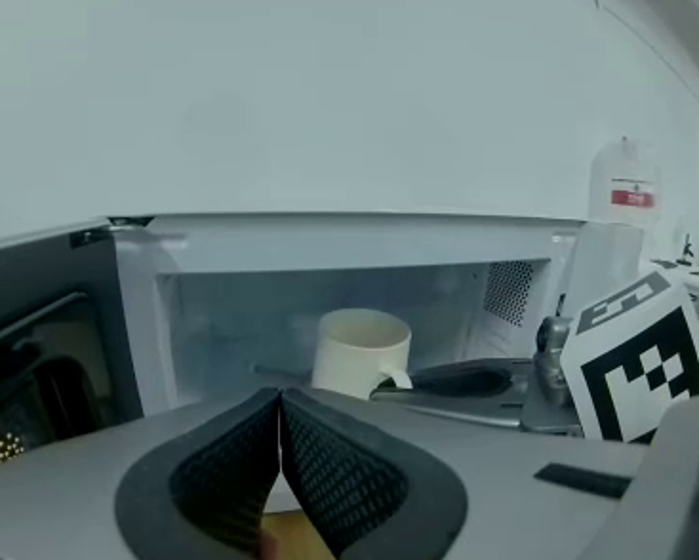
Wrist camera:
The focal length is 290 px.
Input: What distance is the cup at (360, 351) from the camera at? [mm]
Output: Maybe 222 mm.
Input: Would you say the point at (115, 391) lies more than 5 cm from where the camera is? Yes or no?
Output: yes
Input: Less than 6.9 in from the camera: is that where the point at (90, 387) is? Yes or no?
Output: yes
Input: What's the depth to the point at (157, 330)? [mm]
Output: Its depth is about 126 mm.
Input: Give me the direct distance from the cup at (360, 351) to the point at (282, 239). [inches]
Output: 4.8 in or so.
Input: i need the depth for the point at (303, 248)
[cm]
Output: Somewhere near 14.1 cm.
